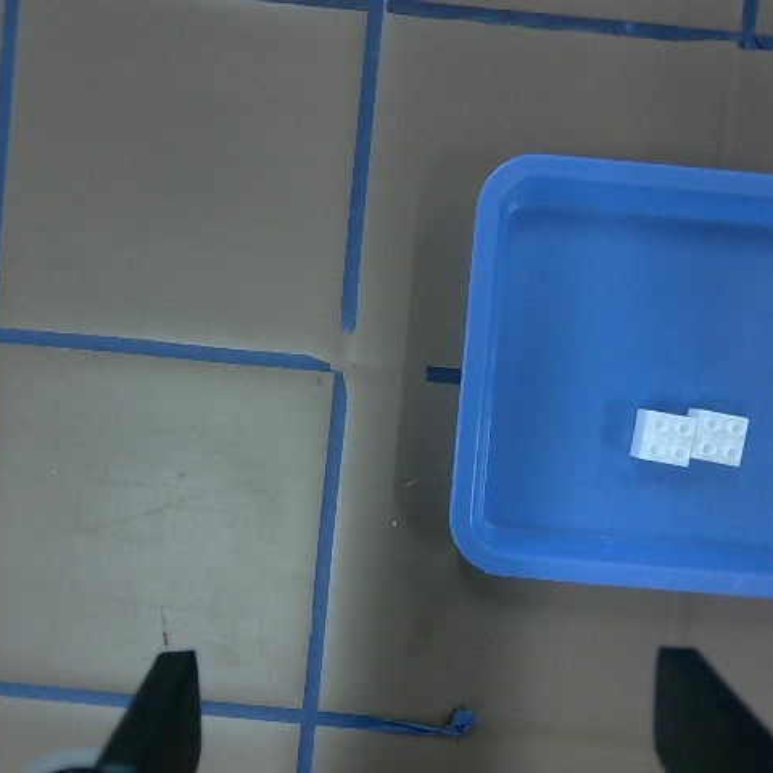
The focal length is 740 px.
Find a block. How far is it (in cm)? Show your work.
Location: (664, 435)
Opposite edges: (634, 433), (691, 442)
Span in the image = sqrt((691 - 634)^2 + (442 - 433)^2) = 58 px
Physical span ≈ 3.6 cm
Distance from the camera = focal length * physical span / span in the image = 740 * 3.6 / 58 = 45.9 cm
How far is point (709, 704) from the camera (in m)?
0.123
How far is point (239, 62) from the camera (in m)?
0.497
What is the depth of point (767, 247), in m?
0.495
